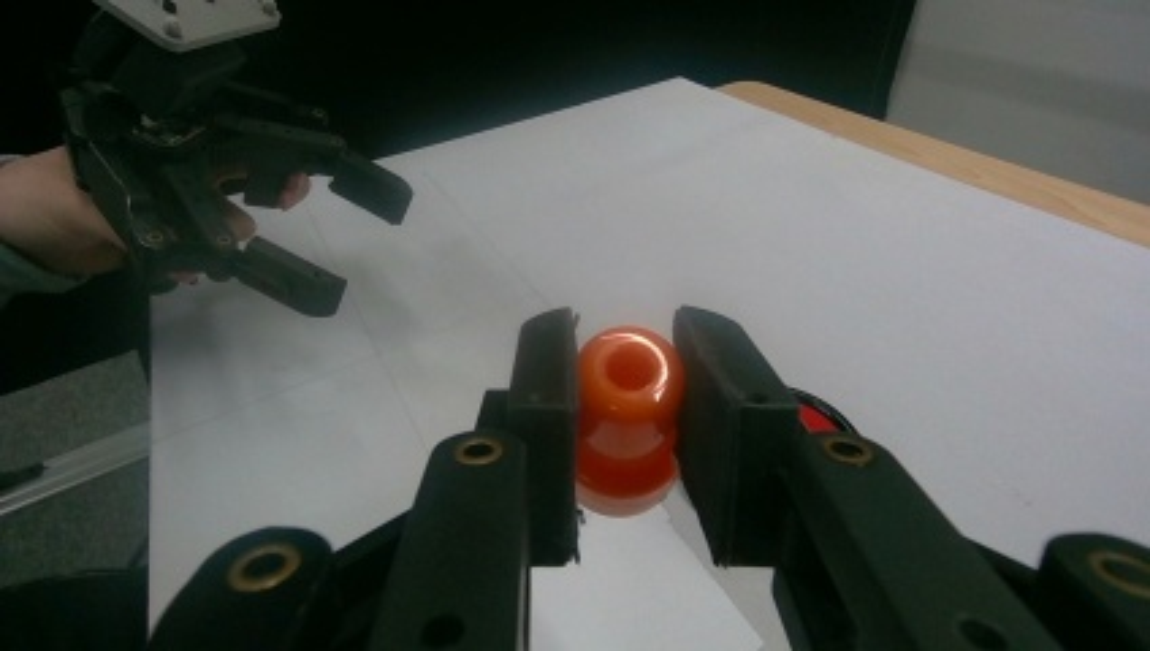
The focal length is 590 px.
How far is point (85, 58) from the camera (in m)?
0.218
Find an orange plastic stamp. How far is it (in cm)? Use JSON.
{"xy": [627, 359], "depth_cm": 9.6}
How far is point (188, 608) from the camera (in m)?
0.051
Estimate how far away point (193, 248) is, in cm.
22.6
